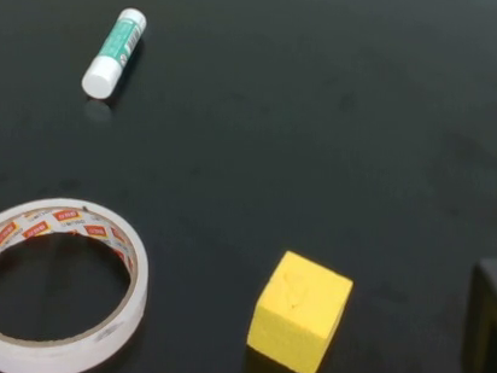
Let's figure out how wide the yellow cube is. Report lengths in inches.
1.4 inches

